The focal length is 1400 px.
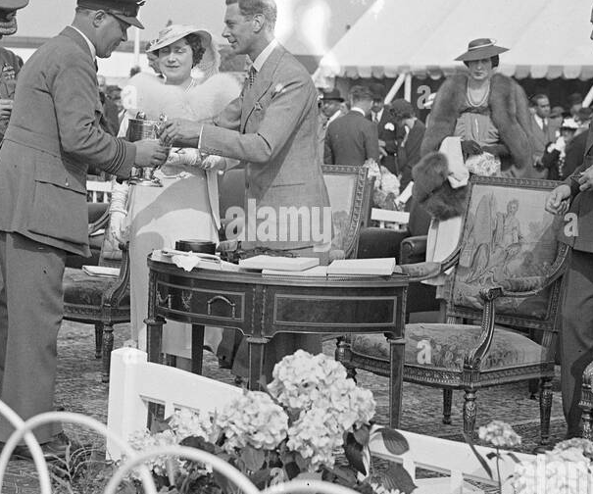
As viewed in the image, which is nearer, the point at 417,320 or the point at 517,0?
the point at 417,320

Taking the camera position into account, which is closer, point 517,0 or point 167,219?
point 167,219

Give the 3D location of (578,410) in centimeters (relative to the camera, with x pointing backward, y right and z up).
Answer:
(-516, 104, -60)

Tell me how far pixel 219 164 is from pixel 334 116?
26.9ft

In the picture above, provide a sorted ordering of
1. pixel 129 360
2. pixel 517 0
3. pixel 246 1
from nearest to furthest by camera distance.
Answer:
pixel 129 360, pixel 246 1, pixel 517 0

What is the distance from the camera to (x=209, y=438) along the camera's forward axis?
2.76 metres

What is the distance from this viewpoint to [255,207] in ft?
15.2

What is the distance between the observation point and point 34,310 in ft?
15.2

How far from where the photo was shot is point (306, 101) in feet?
14.8

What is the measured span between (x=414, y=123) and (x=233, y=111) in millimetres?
8478

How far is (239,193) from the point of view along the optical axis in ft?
20.0

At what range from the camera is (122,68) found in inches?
662

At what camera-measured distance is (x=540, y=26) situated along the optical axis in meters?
16.9

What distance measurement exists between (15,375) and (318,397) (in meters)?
2.25

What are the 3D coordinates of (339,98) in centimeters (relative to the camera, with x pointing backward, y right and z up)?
(-1492, 46, 158)

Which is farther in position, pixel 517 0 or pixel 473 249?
pixel 517 0

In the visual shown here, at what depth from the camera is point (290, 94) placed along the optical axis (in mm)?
4497

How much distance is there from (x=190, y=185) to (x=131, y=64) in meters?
11.6

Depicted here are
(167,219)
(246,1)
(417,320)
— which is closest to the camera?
(246,1)

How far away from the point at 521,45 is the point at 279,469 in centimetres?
1461

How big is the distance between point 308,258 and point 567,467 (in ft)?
7.01

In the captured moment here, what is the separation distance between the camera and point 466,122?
6.87m

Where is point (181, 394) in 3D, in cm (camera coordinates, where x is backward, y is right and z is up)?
(-317, -26, -34)
